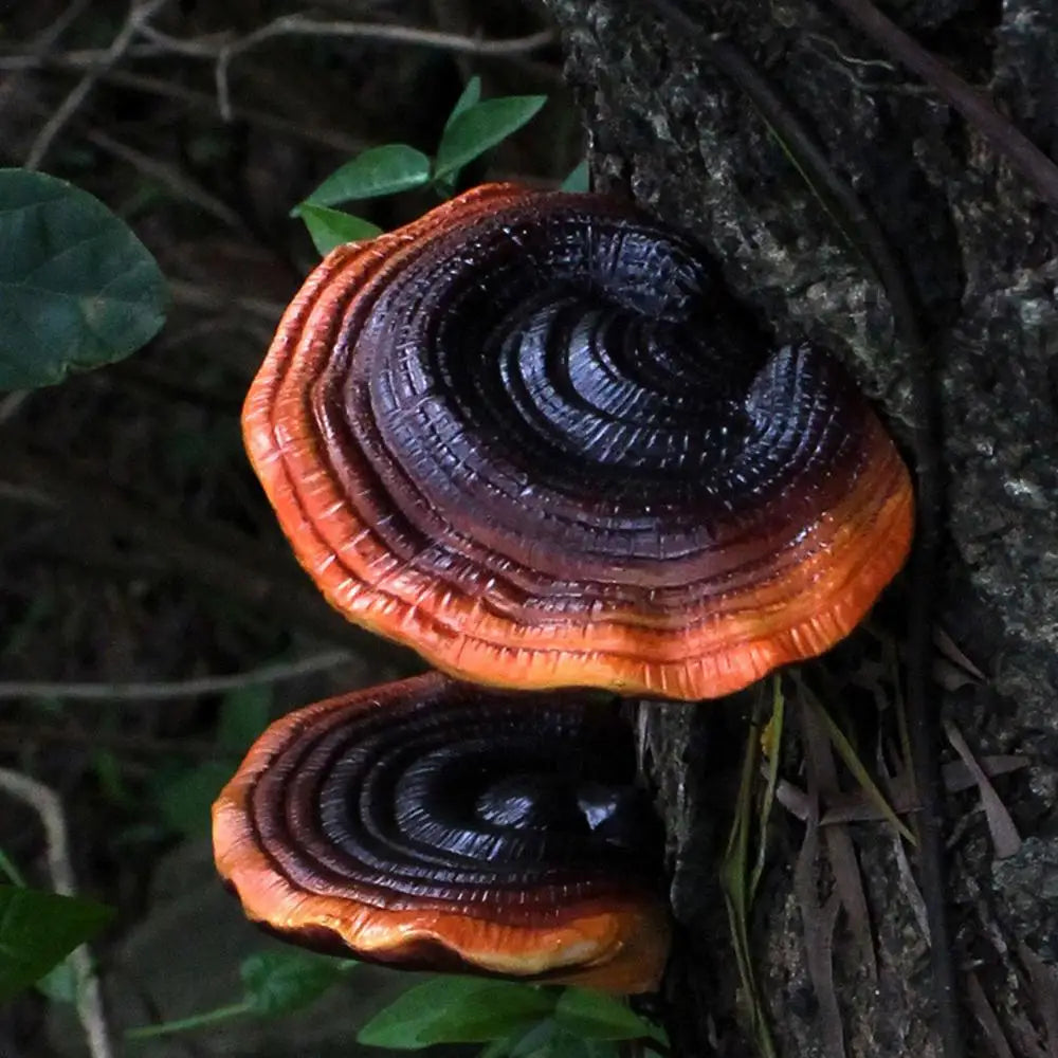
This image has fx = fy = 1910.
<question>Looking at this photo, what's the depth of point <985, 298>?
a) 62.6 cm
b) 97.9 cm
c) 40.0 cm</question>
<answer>c) 40.0 cm</answer>
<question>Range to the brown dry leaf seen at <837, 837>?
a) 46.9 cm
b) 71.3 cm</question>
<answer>a) 46.9 cm</answer>
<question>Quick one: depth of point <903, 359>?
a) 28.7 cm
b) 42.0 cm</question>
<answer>b) 42.0 cm</answer>
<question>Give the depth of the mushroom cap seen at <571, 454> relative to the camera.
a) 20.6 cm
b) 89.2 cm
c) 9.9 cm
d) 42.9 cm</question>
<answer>d) 42.9 cm</answer>
